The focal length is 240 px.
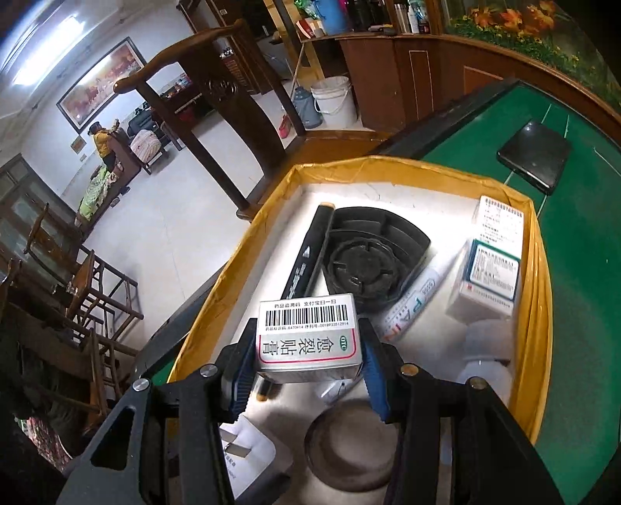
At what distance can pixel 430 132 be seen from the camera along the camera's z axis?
0.22 metres

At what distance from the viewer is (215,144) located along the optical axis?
226.1 centimetres

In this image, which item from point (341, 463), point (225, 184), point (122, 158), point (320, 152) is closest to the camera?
point (341, 463)

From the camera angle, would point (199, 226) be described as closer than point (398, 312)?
No

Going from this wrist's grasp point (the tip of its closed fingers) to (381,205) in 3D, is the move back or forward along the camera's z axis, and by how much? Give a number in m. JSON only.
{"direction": "forward", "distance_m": 0.032}

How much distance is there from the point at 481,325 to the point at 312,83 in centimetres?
205.7

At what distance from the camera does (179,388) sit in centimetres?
6.4

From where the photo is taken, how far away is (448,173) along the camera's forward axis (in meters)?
0.13

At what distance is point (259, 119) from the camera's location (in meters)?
0.59

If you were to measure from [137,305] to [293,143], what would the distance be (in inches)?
60.40

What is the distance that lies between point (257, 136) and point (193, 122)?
10.593ft

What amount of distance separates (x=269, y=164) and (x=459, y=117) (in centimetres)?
57.0

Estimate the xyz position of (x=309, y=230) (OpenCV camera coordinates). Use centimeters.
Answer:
(0.0, -2.2, 16.6)

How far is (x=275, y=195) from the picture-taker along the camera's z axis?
6.72 inches

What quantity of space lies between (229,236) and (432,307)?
1393 mm

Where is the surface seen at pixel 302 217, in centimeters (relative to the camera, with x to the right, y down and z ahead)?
(-0.6, -3.4, 18.5)

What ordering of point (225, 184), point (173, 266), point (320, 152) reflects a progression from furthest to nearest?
point (173, 266), point (320, 152), point (225, 184)

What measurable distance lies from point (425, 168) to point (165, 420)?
7.47 inches

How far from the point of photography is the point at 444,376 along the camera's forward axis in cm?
11.1

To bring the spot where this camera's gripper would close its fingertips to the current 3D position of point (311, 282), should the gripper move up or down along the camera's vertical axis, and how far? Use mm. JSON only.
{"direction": "up", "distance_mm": 23}

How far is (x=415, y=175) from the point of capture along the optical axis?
5.57 inches

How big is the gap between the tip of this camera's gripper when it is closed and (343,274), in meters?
0.04

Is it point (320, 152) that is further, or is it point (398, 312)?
point (320, 152)

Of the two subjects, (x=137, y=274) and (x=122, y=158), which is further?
(x=122, y=158)

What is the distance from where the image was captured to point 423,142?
8.34 inches

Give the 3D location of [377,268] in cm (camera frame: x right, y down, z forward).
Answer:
(3.8, 0.4, 13.1)

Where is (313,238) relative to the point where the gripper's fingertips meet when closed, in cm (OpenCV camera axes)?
(0.1, -5.2, 3.1)
